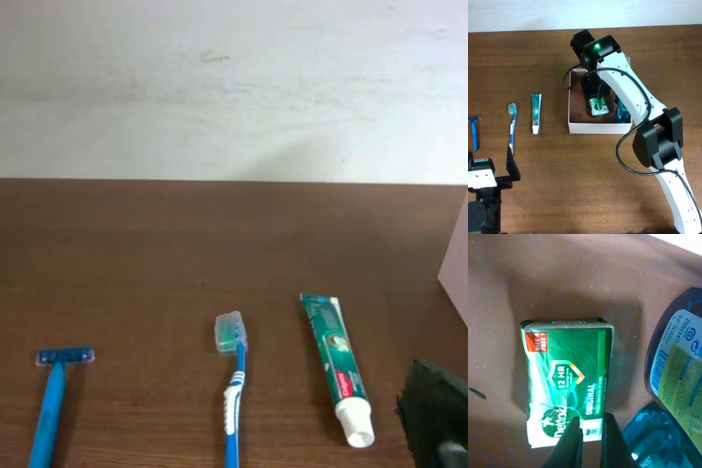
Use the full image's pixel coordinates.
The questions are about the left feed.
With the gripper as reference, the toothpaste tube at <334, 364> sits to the right.
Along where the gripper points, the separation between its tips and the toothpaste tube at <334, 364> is 15.7 cm.
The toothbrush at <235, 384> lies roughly 21.3 cm from the fingertips.
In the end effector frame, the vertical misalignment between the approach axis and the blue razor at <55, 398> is 15.3 cm down.
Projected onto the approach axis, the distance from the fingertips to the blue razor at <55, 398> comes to 13.6 cm.
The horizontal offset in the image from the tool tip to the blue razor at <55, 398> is 9.9 cm left.
